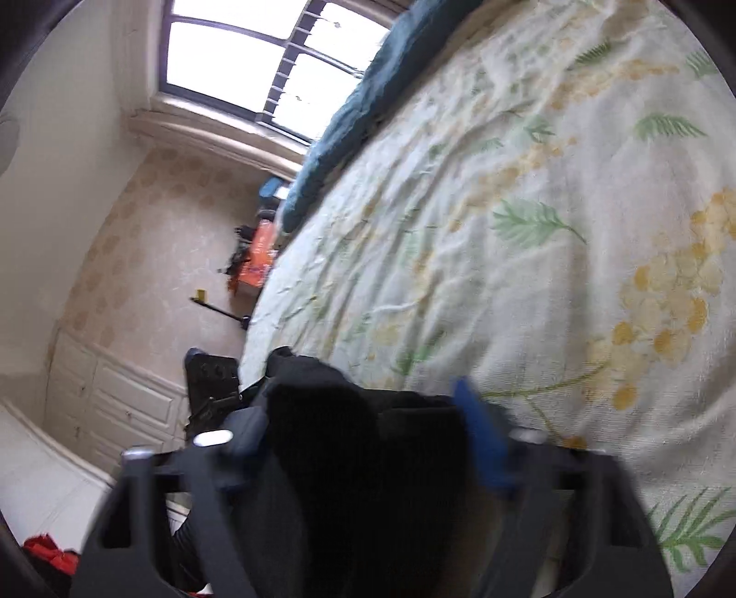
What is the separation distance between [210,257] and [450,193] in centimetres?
233.0

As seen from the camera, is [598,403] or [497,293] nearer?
[598,403]

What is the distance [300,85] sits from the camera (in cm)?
131.5

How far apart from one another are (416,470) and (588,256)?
0.339ft

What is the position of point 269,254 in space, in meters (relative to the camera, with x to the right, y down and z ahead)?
(-0.741, -0.391, 1.918)

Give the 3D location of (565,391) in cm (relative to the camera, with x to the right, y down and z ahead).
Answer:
(6.6, 2.8, 7.7)

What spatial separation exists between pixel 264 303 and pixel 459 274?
1070 millimetres

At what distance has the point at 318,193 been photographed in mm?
906

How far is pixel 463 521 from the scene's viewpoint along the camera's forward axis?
0.082 m

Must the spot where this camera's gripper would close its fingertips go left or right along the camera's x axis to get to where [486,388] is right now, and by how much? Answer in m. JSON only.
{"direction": "right", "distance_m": 0.047}

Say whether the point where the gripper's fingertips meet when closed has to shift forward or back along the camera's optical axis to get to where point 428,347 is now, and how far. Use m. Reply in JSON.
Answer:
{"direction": "forward", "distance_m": 0.023}

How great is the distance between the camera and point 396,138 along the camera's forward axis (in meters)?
0.407

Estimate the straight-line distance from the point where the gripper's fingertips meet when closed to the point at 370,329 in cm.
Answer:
9.7

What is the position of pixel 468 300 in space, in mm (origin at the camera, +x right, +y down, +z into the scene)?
(50, -4, 140)

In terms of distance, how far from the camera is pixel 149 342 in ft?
5.546

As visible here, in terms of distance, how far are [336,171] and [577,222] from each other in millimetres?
802

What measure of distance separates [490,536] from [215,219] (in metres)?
2.578

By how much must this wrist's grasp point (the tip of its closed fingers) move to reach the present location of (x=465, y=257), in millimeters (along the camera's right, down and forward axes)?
(53, -66, 25)

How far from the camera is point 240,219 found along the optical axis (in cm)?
217.4

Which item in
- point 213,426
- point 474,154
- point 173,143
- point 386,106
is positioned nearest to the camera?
point 474,154

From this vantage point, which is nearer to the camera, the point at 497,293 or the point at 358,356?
the point at 497,293

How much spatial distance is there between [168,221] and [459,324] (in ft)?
8.499

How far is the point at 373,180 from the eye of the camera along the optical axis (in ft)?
1.370

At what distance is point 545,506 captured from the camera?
4.3 centimetres

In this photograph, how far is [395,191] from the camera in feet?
0.999

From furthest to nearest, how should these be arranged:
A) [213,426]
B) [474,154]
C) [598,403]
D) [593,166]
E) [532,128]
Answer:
[213,426], [474,154], [532,128], [593,166], [598,403]

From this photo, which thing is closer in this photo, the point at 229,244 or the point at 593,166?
the point at 593,166
